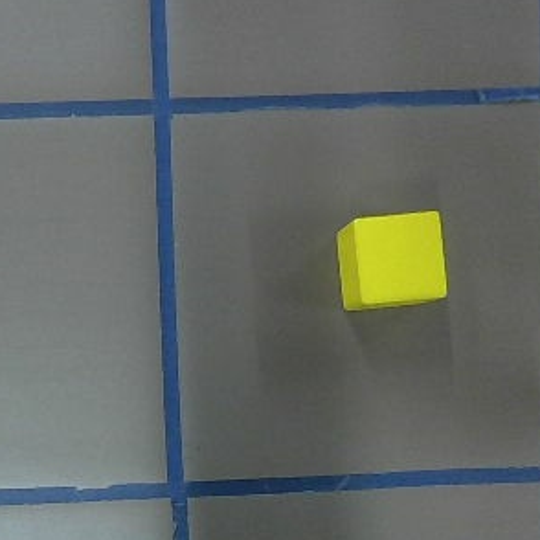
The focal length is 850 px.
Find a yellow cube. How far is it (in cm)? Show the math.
Pixel: (390, 252)
Edges: (341, 265), (443, 255)
Apparent size = √((443 - 341)² + (265 - 255)²) = 102 px
Actual size ≈ 5.7 cm
Distance from the camera = focal length × actual size / apparent size = 850 × 5.7 / 102 = 47.5 cm
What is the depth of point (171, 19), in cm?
52.9
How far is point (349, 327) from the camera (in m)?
0.532
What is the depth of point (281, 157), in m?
0.531
